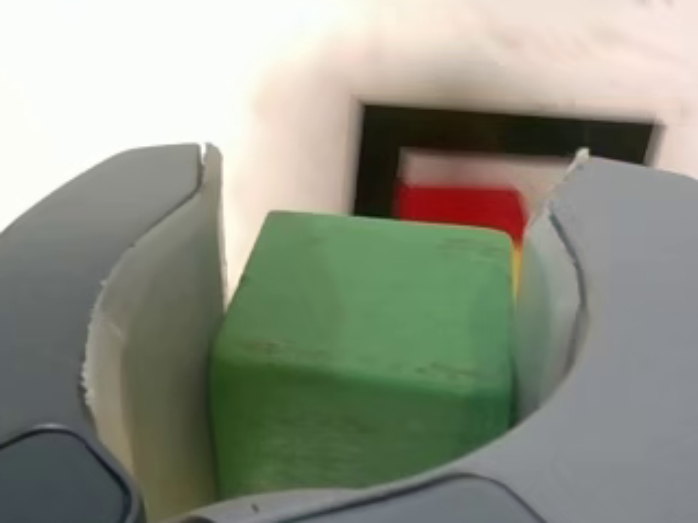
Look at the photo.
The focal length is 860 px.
| the spot at pixel (307, 97) depth (from camera) | 11.3 inches. |
| farther one between the spot at pixel (436, 237) and the spot at pixel (130, 110) | The spot at pixel (130, 110). |
| the spot at pixel (696, 112) depth (from camera) | 11.4 inches. |
| distance from camera to the spot at pixel (333, 71) | 11.1 inches. |
| the spot at pixel (333, 71) to the spot at pixel (696, 112) straight line | 4.6 inches. |
| the spot at pixel (130, 110)–the spot at pixel (307, 97) distance | 2.4 inches. |
| the spot at pixel (79, 123) depth value | 11.5 inches. |
